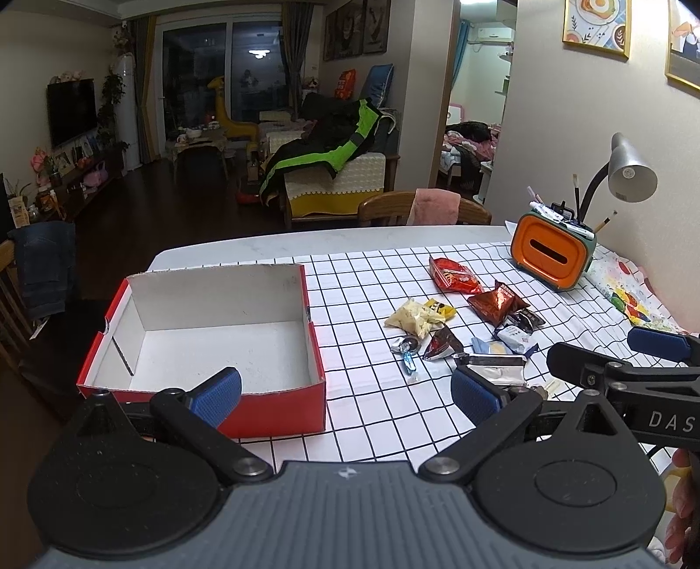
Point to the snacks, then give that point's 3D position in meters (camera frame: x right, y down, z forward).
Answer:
[444,344], at (0.142, 0.076, 0.460)

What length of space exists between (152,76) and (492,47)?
4892mm

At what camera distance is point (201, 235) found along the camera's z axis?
2.17 metres

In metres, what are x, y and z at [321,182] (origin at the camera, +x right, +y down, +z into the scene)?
(-0.158, -0.703, 2.028)

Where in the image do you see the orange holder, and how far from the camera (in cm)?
[551, 254], 62.6 cm

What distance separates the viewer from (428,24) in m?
1.62

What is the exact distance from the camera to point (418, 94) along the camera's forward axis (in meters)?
1.95

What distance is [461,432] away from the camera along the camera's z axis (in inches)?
14.69

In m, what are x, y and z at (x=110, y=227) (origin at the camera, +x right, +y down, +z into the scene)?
(-2.042, -0.562, 2.267)

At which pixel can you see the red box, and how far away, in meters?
(210,342), 0.465 meters

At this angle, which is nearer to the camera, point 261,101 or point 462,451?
point 462,451

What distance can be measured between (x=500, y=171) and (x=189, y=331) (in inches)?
53.53

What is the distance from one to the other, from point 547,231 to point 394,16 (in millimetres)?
2249

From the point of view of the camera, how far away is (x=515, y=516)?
0.04 meters

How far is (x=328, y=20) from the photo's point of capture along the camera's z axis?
315.8cm

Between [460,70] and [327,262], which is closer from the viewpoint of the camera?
[327,262]

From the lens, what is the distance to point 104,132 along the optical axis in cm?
294.8

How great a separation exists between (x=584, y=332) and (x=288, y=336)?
55.9 cm

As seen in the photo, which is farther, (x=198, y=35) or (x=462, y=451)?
(x=198, y=35)

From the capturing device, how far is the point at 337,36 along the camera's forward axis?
2926 mm
